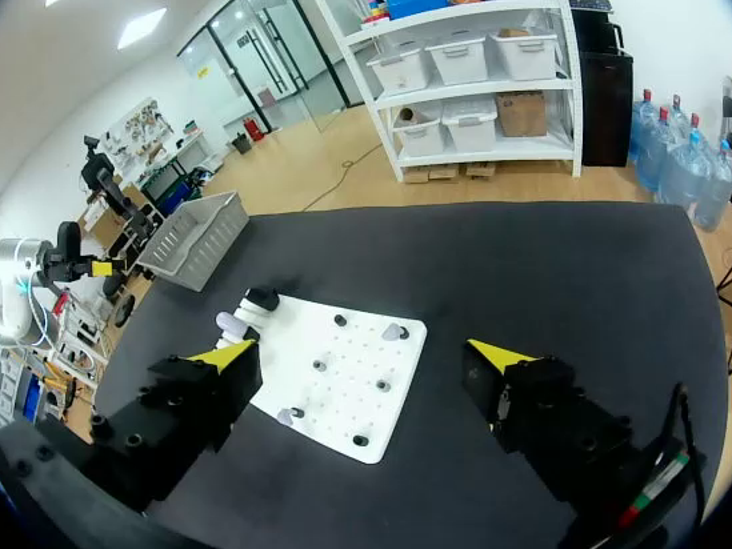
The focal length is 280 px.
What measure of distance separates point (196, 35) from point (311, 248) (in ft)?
16.594

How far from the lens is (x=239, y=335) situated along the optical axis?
33.2 centimetres

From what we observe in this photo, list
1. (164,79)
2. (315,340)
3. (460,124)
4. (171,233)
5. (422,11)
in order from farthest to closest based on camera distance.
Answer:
(164,79), (460,124), (422,11), (171,233), (315,340)

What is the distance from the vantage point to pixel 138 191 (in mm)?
2532

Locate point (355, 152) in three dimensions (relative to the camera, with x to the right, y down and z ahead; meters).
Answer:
(-0.098, -1.072, 2.325)

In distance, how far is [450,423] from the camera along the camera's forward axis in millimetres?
224

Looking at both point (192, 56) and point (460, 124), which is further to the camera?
point (192, 56)

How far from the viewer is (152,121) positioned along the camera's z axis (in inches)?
119.38

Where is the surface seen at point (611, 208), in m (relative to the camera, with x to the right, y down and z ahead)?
(0.330, -0.079, 0.264)

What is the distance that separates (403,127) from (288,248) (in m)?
1.253

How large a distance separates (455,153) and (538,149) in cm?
49.7

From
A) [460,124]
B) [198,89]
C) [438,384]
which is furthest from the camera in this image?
[198,89]

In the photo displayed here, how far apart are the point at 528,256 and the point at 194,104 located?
5417mm

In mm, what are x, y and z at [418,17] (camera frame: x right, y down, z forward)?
(231, -1147, 858)

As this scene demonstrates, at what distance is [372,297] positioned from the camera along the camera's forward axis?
347 millimetres

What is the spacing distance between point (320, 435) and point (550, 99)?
1975 millimetres

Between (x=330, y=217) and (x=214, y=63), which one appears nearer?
(x=330, y=217)

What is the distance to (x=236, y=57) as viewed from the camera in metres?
2.993

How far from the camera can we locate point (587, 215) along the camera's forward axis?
0.912 feet

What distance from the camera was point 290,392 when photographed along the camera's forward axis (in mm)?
302

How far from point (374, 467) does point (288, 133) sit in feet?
13.559

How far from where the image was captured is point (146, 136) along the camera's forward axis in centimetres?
300.1

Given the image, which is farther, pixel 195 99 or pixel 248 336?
pixel 195 99
